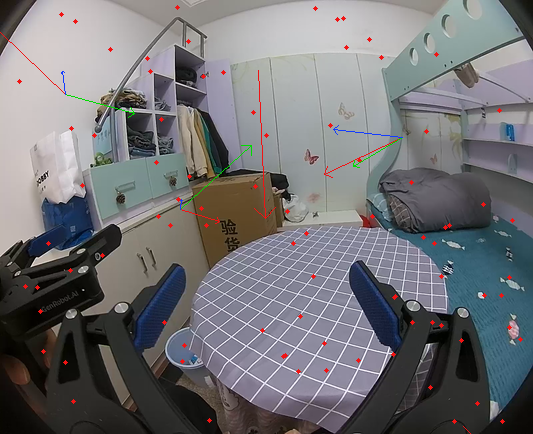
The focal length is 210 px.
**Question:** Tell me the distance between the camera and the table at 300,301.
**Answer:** 357 mm

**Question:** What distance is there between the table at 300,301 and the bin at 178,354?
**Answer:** 817 mm

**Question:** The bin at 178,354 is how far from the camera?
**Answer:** 731 mm

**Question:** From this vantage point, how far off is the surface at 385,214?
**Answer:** 1364 mm

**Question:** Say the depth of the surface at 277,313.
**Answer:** 333 mm

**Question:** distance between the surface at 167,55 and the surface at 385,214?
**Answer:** 2078 mm

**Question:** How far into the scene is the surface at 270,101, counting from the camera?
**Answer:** 1649 mm

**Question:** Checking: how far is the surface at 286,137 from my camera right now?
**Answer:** 1713 mm

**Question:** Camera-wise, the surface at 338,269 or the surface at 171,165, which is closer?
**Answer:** The surface at 338,269

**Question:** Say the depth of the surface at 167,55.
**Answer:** 1139 mm

